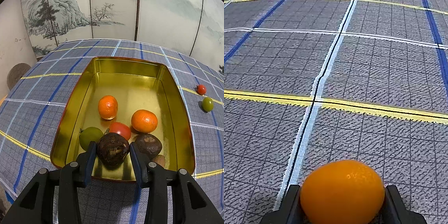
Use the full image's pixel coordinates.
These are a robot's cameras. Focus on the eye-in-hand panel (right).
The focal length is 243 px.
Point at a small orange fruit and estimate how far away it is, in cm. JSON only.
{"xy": [342, 202], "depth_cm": 9.8}
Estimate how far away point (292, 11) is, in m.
0.283
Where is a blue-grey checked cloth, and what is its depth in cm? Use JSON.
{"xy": [422, 68], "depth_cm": 20.2}
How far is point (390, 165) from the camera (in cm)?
14.0
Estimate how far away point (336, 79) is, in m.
0.190
